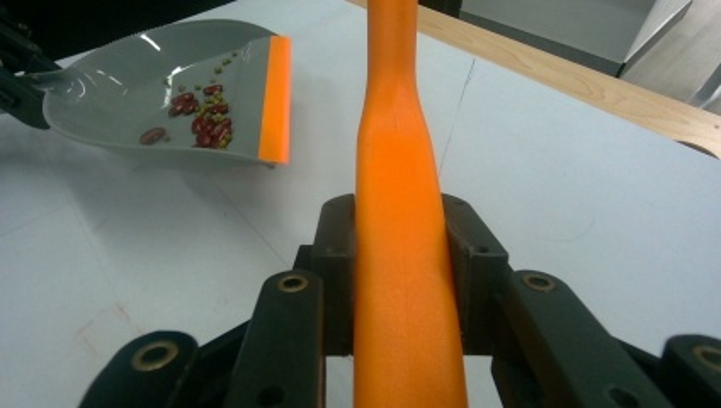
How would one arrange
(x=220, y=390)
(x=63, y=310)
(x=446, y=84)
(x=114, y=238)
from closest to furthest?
(x=220, y=390)
(x=63, y=310)
(x=114, y=238)
(x=446, y=84)

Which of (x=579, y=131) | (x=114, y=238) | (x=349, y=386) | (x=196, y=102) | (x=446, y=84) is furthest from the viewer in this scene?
(x=446, y=84)

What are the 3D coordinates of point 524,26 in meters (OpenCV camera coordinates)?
(0.724, -0.779, 1.614)

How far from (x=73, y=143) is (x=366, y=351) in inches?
14.33

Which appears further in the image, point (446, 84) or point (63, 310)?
point (446, 84)

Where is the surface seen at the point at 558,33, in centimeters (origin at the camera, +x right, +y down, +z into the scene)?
(83.6, -71.8, 154.4)

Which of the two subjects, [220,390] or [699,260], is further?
[699,260]

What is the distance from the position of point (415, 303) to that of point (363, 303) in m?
0.011

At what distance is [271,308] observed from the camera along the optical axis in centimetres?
6.3

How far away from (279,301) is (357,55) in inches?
15.10

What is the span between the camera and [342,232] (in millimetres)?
86

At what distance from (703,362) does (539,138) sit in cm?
28.5

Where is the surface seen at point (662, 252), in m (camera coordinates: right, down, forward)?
(0.192, 0.031, 0.233)

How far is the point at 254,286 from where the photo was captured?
228 mm

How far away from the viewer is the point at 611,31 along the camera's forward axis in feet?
4.677

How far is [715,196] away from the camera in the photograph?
0.261 m

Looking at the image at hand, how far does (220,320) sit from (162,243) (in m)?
0.076

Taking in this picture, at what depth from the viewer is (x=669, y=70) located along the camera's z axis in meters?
1.524

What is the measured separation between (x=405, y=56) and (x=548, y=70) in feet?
1.201

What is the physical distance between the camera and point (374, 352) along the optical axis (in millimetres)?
73

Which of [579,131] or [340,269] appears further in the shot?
[579,131]

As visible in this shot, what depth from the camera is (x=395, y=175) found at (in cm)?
9.7

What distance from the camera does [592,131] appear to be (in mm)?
311
